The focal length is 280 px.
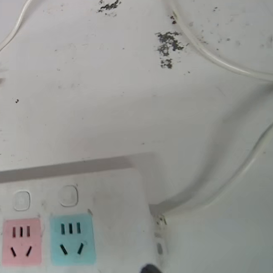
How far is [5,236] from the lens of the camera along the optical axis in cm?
22.2

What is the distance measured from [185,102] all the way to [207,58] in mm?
52

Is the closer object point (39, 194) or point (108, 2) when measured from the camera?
point (39, 194)

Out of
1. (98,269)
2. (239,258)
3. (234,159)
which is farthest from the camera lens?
(234,159)

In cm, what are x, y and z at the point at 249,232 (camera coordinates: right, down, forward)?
(7.7, 6.7, 26.6)

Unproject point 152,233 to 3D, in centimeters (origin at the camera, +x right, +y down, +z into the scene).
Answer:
(0.9, 6.7, 23.4)

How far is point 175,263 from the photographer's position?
0.835 feet

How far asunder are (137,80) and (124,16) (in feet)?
0.293

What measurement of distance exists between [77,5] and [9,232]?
0.278m

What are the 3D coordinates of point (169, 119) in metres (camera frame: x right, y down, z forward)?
(0.028, -0.016, 0.302)

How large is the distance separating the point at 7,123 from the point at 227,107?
21.8cm

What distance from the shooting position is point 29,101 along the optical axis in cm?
30.8

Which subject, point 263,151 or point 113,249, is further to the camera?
point 263,151

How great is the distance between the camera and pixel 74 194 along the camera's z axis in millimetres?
238

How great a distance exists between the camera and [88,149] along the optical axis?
0.288 metres

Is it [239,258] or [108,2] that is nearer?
[239,258]

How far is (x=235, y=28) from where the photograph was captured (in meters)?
0.343

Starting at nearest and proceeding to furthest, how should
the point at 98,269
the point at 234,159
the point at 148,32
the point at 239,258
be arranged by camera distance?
1. the point at 98,269
2. the point at 239,258
3. the point at 234,159
4. the point at 148,32

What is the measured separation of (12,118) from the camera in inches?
11.75

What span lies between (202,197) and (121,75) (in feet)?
0.441

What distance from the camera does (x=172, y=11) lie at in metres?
0.354

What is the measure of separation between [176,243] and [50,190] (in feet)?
0.351

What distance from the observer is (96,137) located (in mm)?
292
